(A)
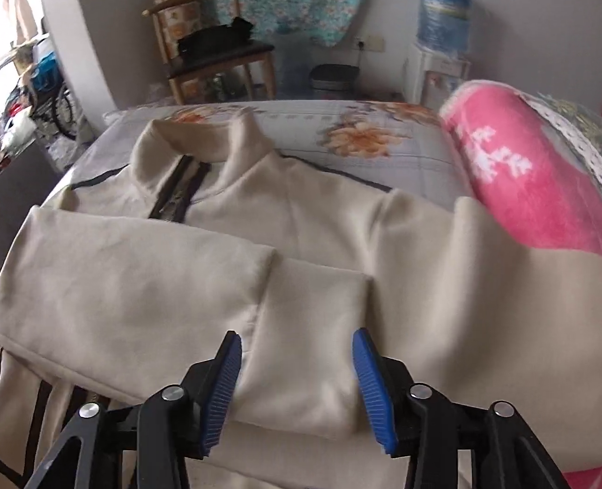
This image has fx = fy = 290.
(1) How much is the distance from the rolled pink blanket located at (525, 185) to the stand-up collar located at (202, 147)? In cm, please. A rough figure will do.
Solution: about 35 centimetres
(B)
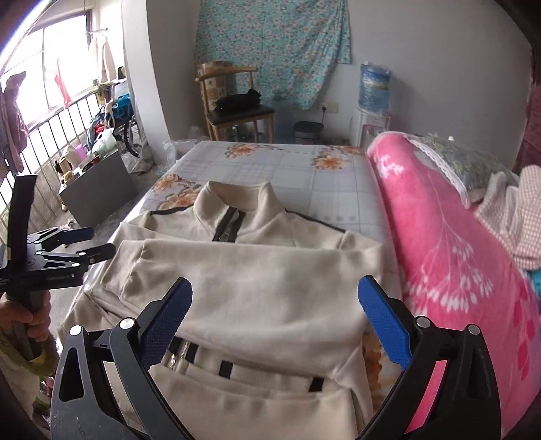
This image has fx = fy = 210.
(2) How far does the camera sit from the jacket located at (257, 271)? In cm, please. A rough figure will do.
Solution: about 25 centimetres
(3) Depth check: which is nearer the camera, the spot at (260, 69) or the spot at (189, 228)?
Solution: the spot at (189, 228)
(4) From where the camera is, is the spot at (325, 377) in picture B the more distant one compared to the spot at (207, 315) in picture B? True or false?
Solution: false
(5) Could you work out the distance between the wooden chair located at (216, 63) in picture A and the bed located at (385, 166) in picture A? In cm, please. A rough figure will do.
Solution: about 84 centimetres
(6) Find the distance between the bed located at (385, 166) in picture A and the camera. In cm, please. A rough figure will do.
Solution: about 29 centimetres
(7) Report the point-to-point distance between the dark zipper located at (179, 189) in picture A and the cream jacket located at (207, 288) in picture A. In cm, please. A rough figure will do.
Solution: about 13 centimetres
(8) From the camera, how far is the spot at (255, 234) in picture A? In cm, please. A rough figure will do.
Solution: about 23 centimetres
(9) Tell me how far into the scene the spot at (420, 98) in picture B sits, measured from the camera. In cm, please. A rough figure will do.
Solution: about 121 centimetres
